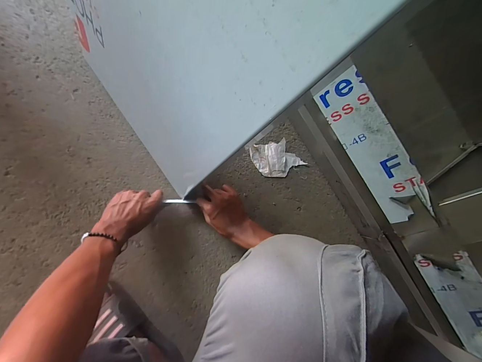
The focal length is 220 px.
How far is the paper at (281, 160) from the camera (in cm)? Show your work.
Edge pixels: (249, 148), (307, 164)
Physical size: about 16.1 cm
Size in the image = sqrt((307 - 249)^2 + (164 - 148)^2) = 60 px
Distance = focal length * physical size / size in the image = 220 * 16.1 / 60 = 59.0 cm
